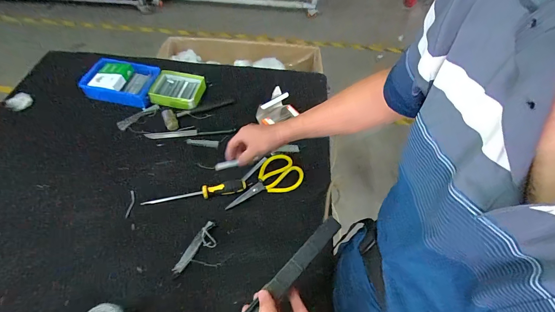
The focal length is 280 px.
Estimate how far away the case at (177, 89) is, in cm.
90.1
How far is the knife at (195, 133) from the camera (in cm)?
82.7
